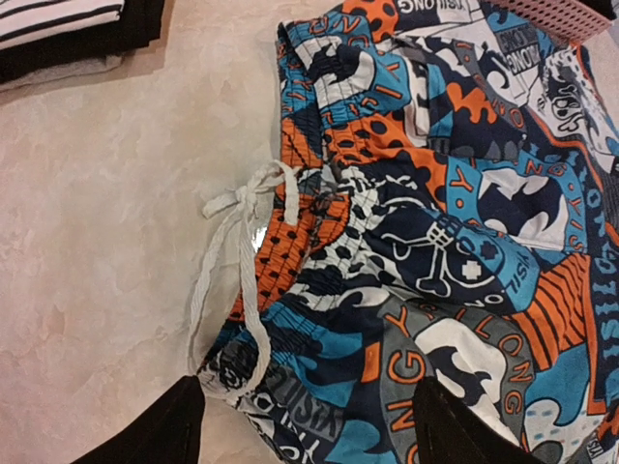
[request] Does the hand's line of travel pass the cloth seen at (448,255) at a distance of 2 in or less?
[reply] No.
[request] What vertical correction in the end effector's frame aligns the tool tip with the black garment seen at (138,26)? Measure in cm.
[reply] 13.8 up
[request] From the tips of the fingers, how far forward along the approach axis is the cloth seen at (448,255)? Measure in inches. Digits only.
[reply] 3.9
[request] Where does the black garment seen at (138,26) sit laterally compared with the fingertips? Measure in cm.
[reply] 11.7 to the left
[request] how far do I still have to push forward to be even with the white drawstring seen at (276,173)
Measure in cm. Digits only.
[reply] 14.8
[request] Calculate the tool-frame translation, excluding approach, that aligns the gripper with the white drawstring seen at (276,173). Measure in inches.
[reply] 0.8 to the left, 1.1 up
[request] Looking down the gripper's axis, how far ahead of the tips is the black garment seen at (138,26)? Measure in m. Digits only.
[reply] 0.158
